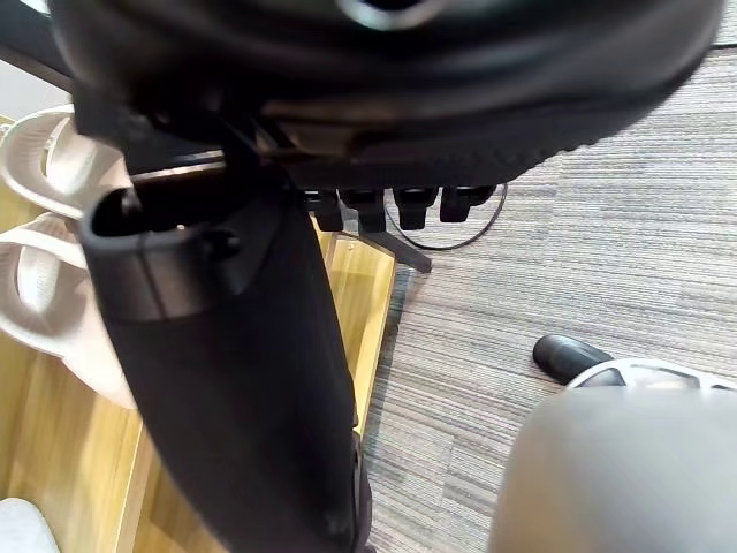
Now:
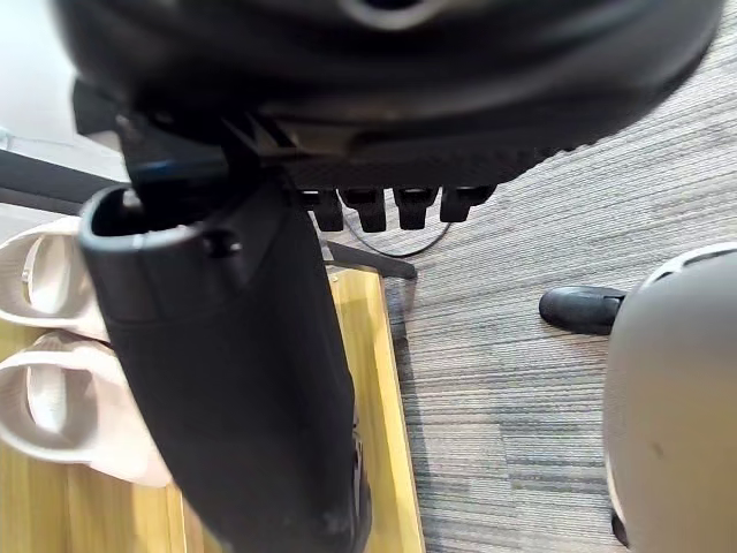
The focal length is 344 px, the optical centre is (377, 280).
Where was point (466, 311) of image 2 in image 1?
[464, 323]
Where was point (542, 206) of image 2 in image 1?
[577, 251]
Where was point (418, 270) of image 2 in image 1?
[434, 266]
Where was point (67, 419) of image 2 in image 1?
[52, 303]
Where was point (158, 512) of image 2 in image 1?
[116, 425]
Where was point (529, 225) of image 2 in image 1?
[557, 264]
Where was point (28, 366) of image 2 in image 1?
[24, 245]
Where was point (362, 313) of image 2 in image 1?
[365, 290]
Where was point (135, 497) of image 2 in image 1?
[97, 405]
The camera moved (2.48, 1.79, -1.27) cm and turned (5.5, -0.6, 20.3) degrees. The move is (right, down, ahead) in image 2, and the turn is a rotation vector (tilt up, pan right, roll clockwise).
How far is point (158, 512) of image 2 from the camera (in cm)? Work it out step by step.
Match in image 1: (116, 425)
Lens distortion: small
With the camera's turn undone = (116, 425) rotated by (-5.5, 0.6, -20.3) degrees = (182, 551)
Shift in y = 551 − 512 = 39 px
Pixels from centre = 551 − 280 = 271 px
Depth = (focal length × move down − pixels from centre × move ahead) / shift = (344 × 1.79 − 271 × (-1.27)) / 39 = (615.76 − (-344.17)) / 39 = 959.93 / 39 = 24.6 cm
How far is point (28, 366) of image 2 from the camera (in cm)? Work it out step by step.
Match in image 1: (24, 245)
Lens distortion: too large to triangulate
Estimated depth ≈ 24.1 cm
